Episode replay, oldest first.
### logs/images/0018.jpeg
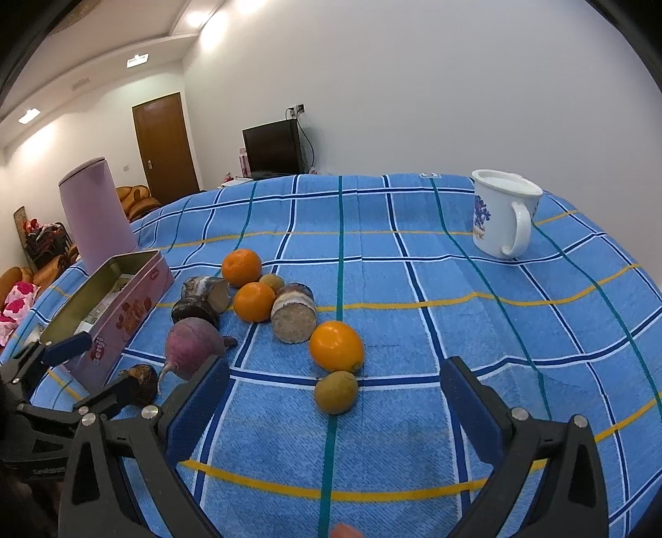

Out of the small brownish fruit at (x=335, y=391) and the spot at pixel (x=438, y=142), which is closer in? Closer: the small brownish fruit at (x=335, y=391)
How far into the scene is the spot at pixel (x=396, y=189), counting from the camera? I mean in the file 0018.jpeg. Somewhere near 37.1 centimeters.
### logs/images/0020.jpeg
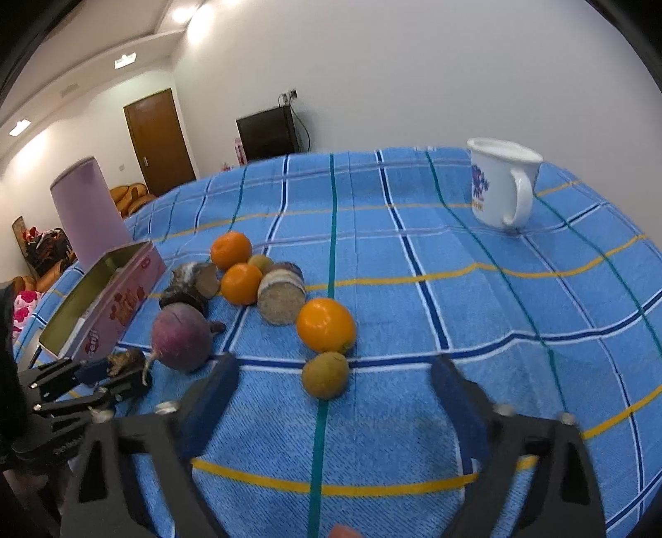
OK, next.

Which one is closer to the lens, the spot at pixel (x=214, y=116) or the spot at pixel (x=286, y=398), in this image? It's the spot at pixel (x=286, y=398).
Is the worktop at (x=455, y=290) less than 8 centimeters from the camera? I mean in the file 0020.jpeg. Nope
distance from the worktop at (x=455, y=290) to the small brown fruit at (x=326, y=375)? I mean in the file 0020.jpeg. The distance is about 12.2 centimeters.
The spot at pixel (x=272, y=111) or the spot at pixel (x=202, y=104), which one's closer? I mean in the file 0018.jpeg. The spot at pixel (x=272, y=111) is nearer.
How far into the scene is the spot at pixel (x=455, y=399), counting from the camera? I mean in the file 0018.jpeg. Around 8.6 centimeters.
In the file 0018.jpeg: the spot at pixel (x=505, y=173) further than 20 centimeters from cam Yep
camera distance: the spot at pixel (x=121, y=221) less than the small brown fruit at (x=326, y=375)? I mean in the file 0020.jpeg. Nope
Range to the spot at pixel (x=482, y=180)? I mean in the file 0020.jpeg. It's roughly 23.9 centimeters from the lens.
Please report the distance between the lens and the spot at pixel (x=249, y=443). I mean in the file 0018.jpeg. I'd estimate 13.1 centimeters.
